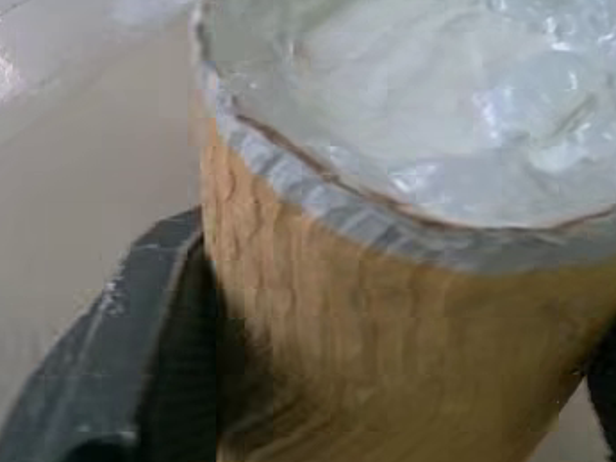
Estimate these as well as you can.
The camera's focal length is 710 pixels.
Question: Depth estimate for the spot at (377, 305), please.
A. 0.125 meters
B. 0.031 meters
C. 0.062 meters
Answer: C

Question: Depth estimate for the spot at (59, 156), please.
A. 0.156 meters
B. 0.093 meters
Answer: A

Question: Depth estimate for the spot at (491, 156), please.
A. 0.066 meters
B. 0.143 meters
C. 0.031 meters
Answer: A

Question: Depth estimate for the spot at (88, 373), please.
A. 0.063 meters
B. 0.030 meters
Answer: A

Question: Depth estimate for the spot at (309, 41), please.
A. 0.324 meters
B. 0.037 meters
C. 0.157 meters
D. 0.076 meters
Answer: D

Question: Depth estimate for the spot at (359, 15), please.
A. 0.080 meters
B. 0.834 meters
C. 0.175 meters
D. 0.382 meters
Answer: A

